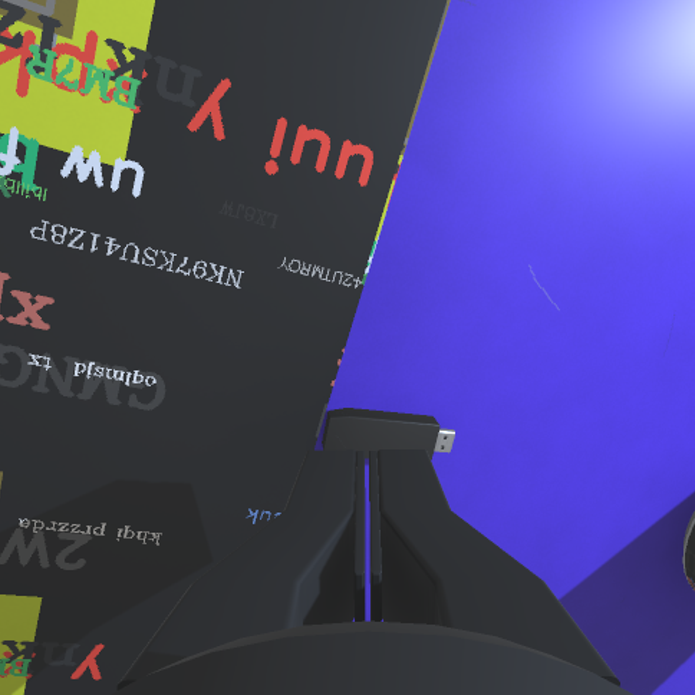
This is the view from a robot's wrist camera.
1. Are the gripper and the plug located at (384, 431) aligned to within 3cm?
Yes.
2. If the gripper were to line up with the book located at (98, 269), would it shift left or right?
Left for the book located at (98, 269).
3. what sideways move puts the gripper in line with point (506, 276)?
Around 4.5cm right.
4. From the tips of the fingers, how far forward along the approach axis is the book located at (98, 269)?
Approx. 2.0cm.
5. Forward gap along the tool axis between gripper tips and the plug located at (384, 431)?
Approximately 4.8cm.
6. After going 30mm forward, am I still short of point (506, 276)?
Yes.
